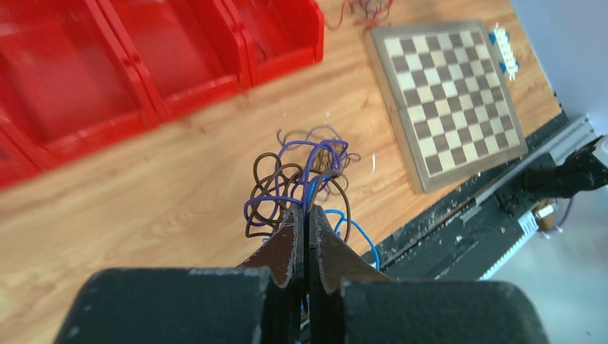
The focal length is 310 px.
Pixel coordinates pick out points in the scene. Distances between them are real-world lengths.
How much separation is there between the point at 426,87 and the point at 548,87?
1.346 ft

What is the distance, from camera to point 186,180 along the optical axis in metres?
0.387

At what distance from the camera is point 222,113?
41.7 centimetres

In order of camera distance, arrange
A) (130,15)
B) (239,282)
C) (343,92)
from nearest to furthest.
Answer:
1. (239,282)
2. (130,15)
3. (343,92)

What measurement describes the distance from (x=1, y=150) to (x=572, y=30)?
1037mm

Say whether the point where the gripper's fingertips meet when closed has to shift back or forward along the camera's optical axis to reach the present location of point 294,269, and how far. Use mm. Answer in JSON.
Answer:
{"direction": "back", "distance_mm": 71}

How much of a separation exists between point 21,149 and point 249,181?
23.1cm

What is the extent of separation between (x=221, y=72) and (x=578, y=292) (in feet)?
2.647

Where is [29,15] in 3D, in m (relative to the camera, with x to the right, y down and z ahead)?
(-0.306, -0.175, 0.336)

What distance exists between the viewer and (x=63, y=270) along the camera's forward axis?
325mm

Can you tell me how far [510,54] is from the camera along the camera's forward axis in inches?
25.17

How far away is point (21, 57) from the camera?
33.9 cm

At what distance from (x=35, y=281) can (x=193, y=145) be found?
0.214 m

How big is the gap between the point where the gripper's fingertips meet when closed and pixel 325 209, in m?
0.304

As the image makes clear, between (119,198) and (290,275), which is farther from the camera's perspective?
(119,198)

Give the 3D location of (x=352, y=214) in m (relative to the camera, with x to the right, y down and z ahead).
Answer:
(0.065, 0.060, 0.469)

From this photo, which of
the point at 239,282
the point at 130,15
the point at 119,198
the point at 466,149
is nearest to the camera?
the point at 239,282

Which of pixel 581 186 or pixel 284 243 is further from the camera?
pixel 581 186

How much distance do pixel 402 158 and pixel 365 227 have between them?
0.454 ft

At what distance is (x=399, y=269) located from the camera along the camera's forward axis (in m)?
0.483

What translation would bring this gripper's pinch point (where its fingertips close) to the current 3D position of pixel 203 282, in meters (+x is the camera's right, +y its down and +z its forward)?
(-0.010, -0.006, -0.116)

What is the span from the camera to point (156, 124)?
0.352m

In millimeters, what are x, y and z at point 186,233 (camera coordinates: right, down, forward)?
(-151, 72, 377)

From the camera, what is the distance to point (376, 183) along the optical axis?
494 mm

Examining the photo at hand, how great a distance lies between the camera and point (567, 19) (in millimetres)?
710

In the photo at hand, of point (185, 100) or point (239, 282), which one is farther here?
point (185, 100)

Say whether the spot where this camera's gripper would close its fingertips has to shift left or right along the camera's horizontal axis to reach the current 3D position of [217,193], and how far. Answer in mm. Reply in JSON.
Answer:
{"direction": "left", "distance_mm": 117}
